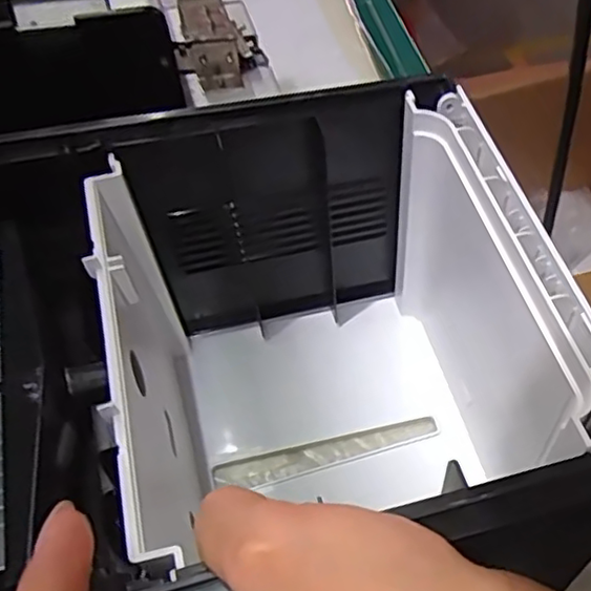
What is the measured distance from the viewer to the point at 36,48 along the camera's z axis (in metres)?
0.353

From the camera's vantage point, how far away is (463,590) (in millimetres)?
150

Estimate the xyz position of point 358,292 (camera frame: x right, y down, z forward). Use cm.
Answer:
(3.9, 0.0, 39.8)

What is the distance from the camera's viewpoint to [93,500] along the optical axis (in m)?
0.269

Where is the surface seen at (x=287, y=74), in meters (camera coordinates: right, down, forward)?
(-0.001, -0.167, 0.563)

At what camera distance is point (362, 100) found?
0.305 meters

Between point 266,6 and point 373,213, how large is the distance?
32.7 centimetres

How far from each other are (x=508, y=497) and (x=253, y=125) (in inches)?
7.62

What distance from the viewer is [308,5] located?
62.6 centimetres

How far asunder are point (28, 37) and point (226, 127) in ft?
0.362

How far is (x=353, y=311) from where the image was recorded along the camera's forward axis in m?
0.397

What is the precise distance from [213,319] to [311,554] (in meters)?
0.255

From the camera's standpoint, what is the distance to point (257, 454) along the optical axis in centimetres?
34.1

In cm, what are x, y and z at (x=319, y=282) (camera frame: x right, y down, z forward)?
(1.6, -0.5, 39.6)

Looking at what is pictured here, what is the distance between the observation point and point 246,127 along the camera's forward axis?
11.90 inches

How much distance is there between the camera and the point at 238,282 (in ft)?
1.277
